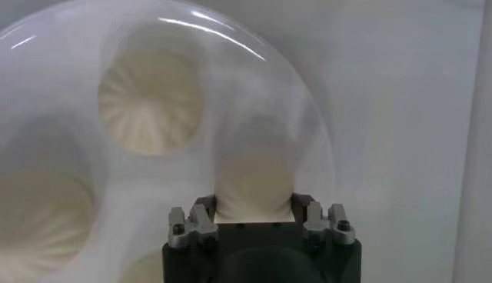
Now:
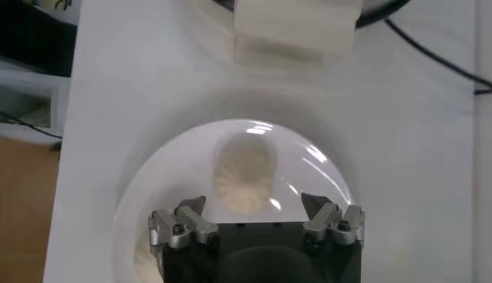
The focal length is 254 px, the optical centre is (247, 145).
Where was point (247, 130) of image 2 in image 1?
[156, 14]
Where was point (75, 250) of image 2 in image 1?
out of view
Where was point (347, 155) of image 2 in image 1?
[315, 67]
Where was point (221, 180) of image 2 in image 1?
[106, 98]
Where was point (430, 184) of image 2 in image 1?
[422, 109]
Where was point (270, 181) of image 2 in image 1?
[192, 100]
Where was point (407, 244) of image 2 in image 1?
[390, 188]
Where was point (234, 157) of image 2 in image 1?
[130, 61]
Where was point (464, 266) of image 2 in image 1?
[451, 208]
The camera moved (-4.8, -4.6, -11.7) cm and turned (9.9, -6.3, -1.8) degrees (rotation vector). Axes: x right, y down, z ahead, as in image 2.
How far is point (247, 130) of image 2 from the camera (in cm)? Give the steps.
Same point in image 1: (156, 14)
Lens distortion: small
With the camera's turn undone = (156, 14) rotated by (-9.9, 6.3, 1.8) degrees = (195, 66)
Shift in y = 66 - 130 = -64 px
Pixels from centre = 66 - 145 = -79 px
Depth = (focal length · move down - pixels from centre · move ahead) / shift = (254 · (-4.6) - (-79) · (-11.7)) / (-64) = (-1168.4 - 924.3) / (-64) = -2092.7 / (-64) = 32.7 cm
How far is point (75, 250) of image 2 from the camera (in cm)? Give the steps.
Same point in image 1: out of view, so can't triangulate
Estimated depth ≈ 31.5 cm
